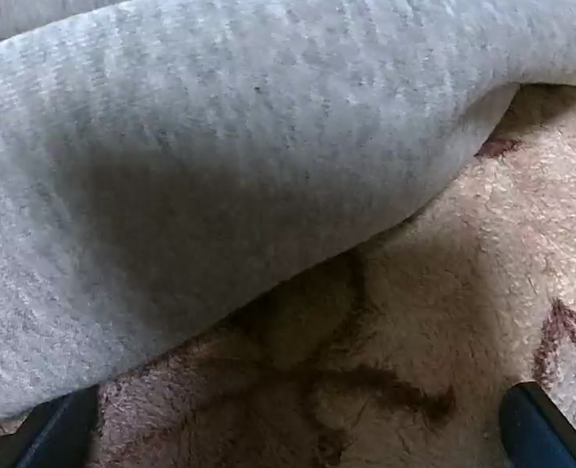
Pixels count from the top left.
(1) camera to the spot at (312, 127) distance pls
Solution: about 80 mm
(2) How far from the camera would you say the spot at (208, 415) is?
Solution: about 104 mm
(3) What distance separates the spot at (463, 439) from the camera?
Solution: about 98 mm
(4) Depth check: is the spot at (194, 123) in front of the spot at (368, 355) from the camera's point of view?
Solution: yes
